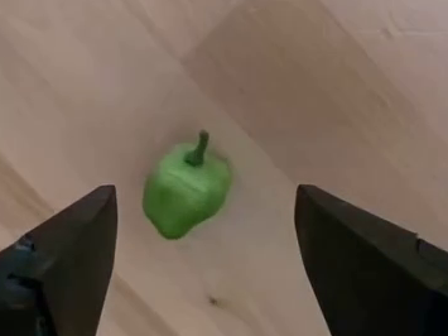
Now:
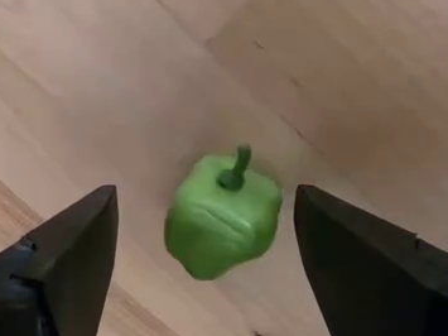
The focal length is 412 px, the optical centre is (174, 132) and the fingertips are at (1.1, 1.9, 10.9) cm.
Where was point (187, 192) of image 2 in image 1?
[161, 165]
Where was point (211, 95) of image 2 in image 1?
[182, 98]
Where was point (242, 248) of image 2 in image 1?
[201, 208]
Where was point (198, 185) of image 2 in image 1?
[170, 161]
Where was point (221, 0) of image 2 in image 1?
[193, 31]
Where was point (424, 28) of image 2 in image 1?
[330, 59]
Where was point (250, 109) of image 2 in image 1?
[209, 109]
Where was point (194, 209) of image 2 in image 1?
[167, 176]
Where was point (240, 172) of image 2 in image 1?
[201, 152]
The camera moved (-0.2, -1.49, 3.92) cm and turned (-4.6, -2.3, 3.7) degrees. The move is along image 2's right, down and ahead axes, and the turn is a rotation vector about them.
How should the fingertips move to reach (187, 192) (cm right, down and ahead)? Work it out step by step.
Same point in image 1: (161, 165)
Lens distortion: small
Without the rotation = (161, 165) rotated by (4.6, 2.3, -3.7) degrees = (179, 132)
Parallax in y = 132 - 192 = -60 px
Pixels from centre = 132 - 132 = 0 px
Depth = (focal length * move down - pixels from centre * move ahead) / parallax = (412 * (-1.49) - 0 * 3.92) / (-60) = (-613.88 - 0) / (-60) = -613.88 / (-60) = 10.2 cm
Right of the camera = (x - centre x) * depth / focal length = (187 - 174) * 10.2 / 412 = 0.3 cm
Down from the camera = (y - centre y) * depth / focal length = (192 - 132) * 10.2 / 412 = 1.5 cm
Offset = (right, down, depth) - fingertips = (0.3, 1.5, 10.2) - (1.1, 1.9, 10.9) = (-0.8, -0.4, -0.7) cm
Between the fingers? yes
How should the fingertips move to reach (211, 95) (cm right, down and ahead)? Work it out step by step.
Same point in image 1: (182, 98)
Lens distortion: small
Without the rotation = (182, 98) rotated by (4.6, 2.3, -3.7) degrees = (195, 63)
Parallax in y = 63 - 95 = -32 px
Pixels from centre = 63 - 132 = -69 px
Depth = (focal length * move down - pixels from centre * move ahead) / parallax = (412 * (-1.49) - (-69) * 3.92) / (-32) = (-613.88 - (-270.48)) / (-32) = -343.4 / (-32) = 10.7 cm
Right of the camera = (x - centre x) * depth / focal length = (211 - 174) * 10.7 / 412 = 1.0 cm
Down from the camera = (y - centre y) * depth / focal length = (95 - 132) * 10.7 / 412 = -1.0 cm
Offset = (right, down, depth) - fingertips = (1.0, -1.0, 10.7) - (1.1, 1.9, 10.9) = (-0.1, -2.9, -0.2) cm
Between the fingers? no
